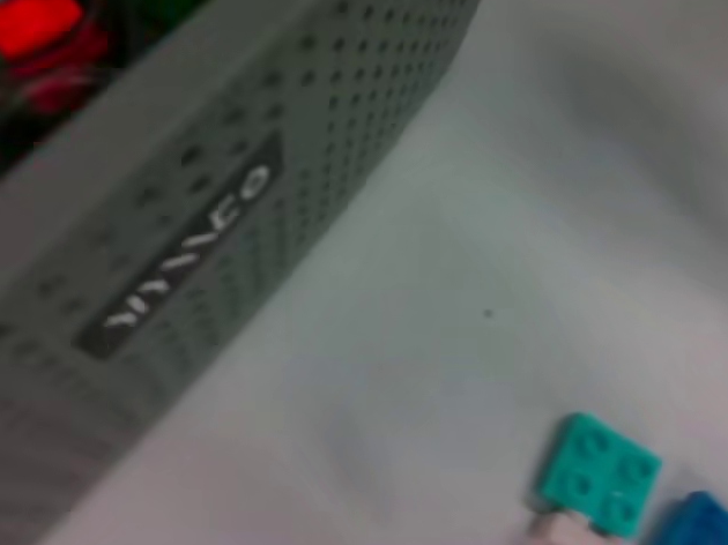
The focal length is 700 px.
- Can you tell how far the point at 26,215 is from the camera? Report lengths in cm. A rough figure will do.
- 8 centimeters
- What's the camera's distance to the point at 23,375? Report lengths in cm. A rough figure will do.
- 12 centimeters
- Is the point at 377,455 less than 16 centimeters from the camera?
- no
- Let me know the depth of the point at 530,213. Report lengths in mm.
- 271 millimeters
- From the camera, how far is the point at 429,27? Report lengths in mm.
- 192 millimeters
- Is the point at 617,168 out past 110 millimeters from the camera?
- yes
